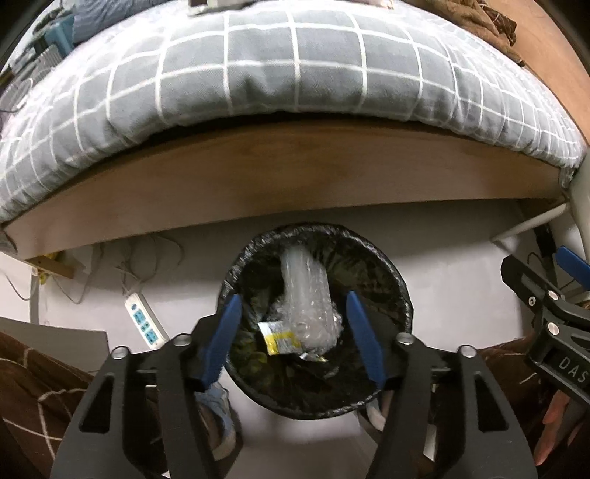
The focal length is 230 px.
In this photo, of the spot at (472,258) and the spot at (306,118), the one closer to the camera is the spot at (306,118).
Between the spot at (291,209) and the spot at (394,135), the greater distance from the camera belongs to the spot at (291,209).
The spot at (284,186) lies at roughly 0.275 m from the camera.
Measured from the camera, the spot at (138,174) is 0.196 m away.
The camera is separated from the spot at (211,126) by 0.178 m.
